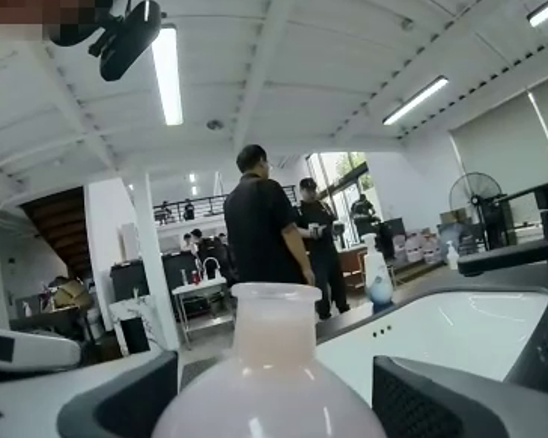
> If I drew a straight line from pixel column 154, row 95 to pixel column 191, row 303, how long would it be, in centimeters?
Around 278.7cm.
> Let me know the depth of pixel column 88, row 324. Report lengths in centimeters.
Around 239.4cm.
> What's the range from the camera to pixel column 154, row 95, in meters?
Around 2.206m.
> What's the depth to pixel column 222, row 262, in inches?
Around 131.9in.
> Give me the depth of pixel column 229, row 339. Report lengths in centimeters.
Around 255.3cm.
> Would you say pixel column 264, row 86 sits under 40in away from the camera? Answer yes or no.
No.
